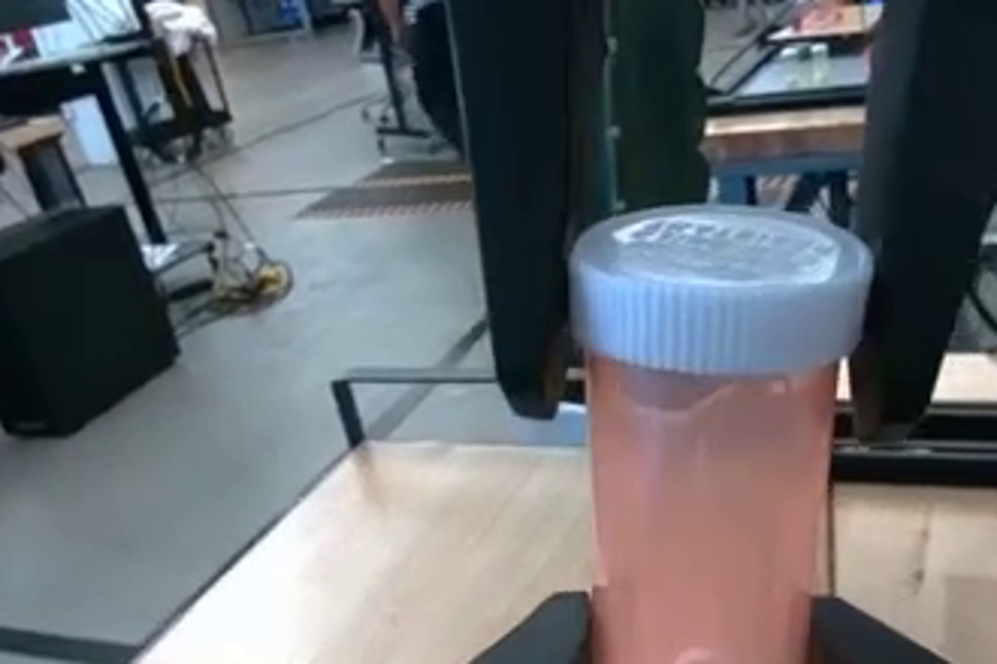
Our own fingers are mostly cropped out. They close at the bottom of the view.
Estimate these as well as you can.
What's the hand-relative offset to the pink medicine bottle at (705, 466)? (Unit: centimeters) Just the number. Count right and down and forward as positive. (-0.3, -2.6, -1.5)
